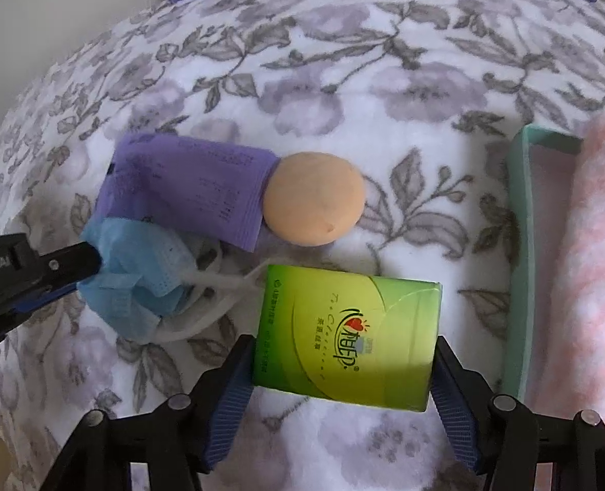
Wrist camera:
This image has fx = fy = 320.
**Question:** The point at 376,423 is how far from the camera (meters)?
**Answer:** 0.123 m

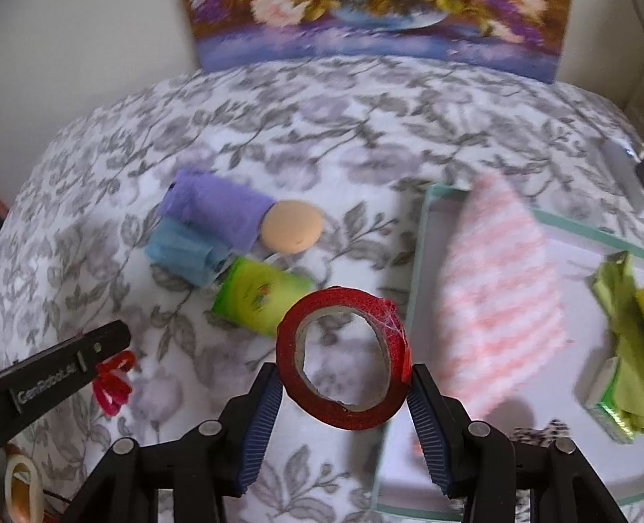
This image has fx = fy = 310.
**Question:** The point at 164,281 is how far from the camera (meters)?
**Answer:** 0.253 m

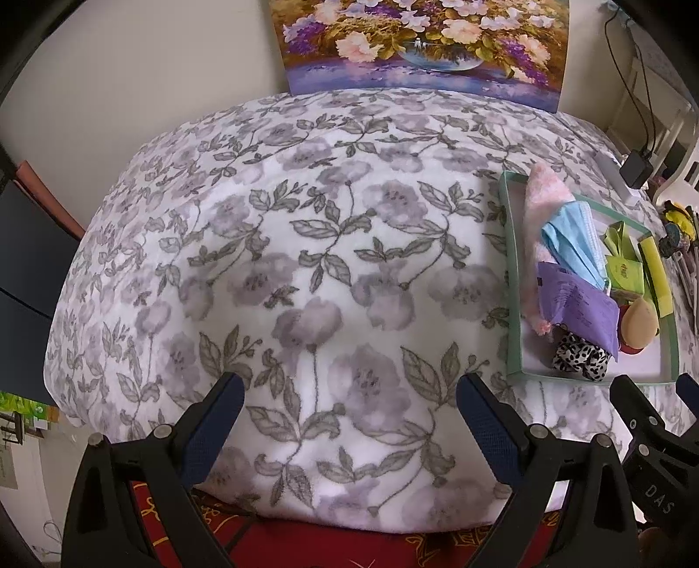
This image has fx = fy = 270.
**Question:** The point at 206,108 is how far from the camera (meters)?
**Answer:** 0.480 m

